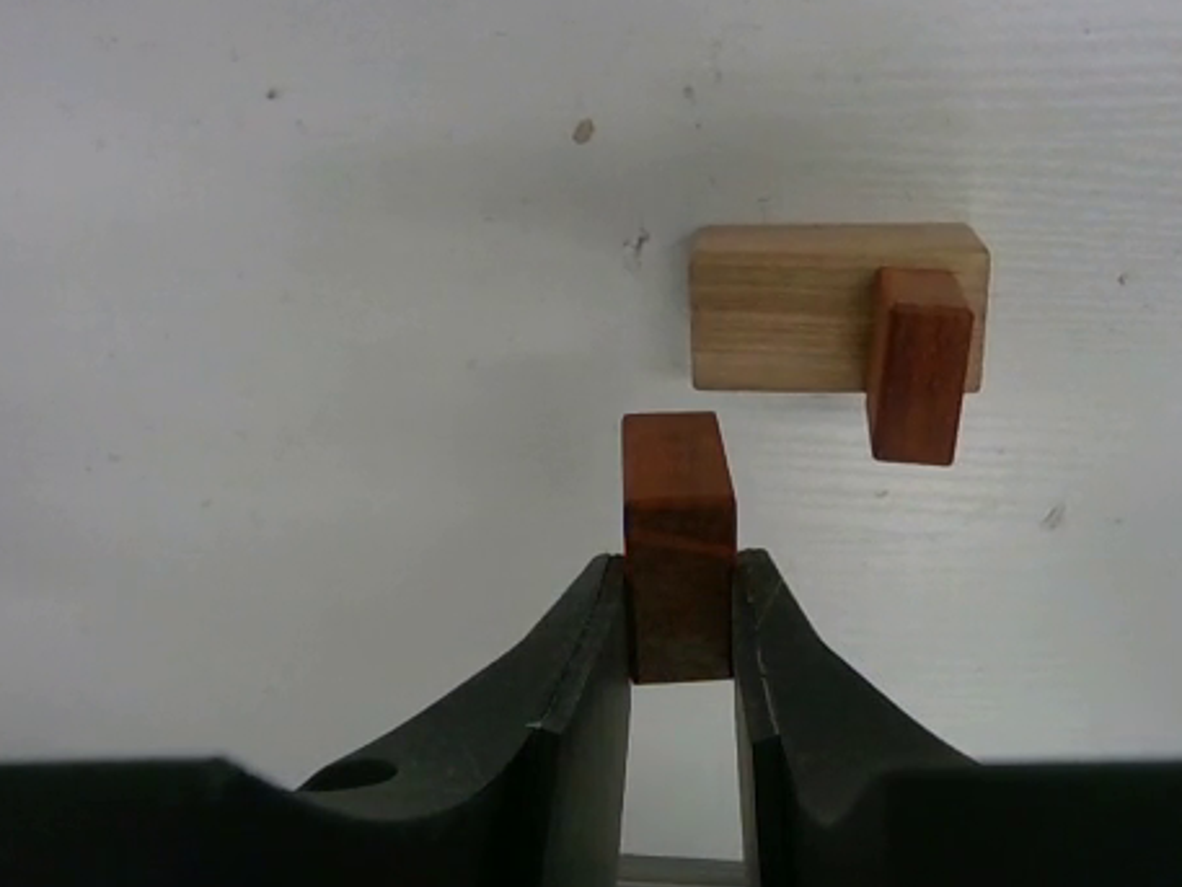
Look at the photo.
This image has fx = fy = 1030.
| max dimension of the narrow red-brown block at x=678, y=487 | 38mm |
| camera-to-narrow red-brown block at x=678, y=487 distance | 134mm |
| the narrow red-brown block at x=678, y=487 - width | 14mm |
